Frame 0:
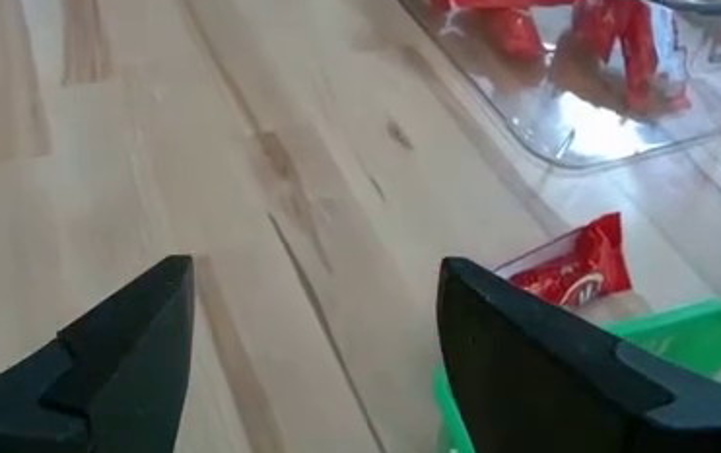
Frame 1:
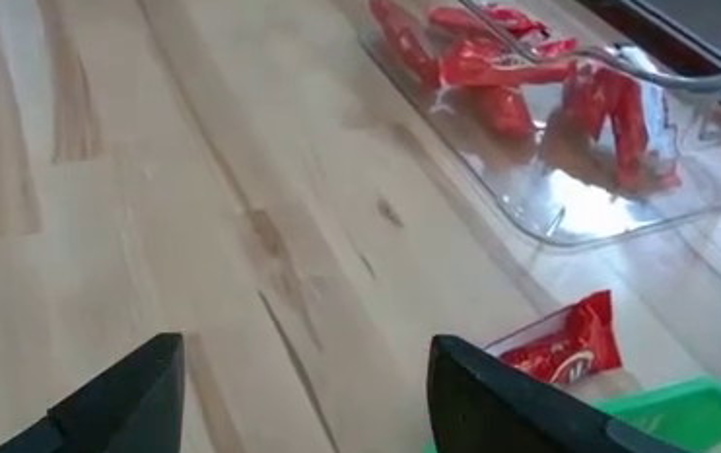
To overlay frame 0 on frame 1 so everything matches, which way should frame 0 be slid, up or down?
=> Down.
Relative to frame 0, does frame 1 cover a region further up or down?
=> Up.
